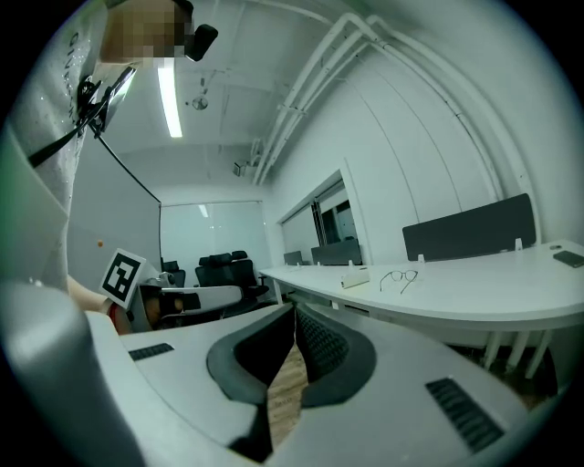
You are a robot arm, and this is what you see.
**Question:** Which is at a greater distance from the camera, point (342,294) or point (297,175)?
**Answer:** point (297,175)

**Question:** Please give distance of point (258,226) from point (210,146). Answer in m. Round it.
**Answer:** 2.5 meters

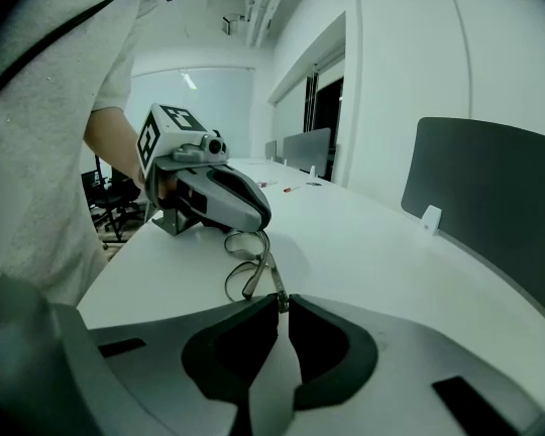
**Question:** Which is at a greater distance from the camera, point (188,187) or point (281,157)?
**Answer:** point (281,157)

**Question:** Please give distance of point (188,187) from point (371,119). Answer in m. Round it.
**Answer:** 0.7 meters

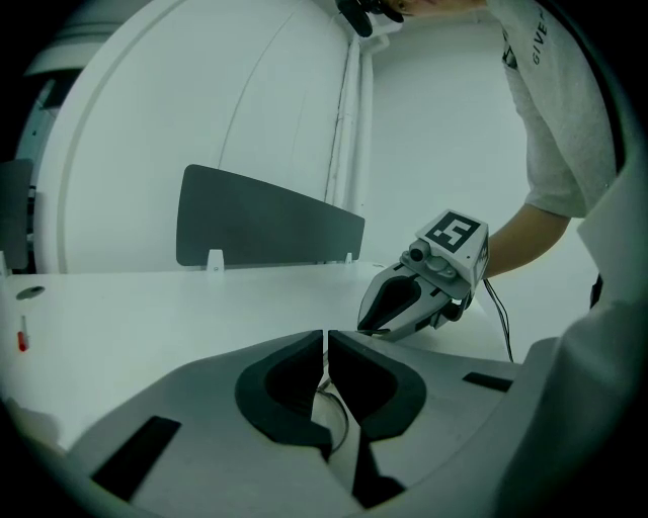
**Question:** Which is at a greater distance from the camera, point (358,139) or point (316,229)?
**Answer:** point (358,139)

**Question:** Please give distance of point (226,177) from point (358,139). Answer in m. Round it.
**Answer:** 0.9 meters

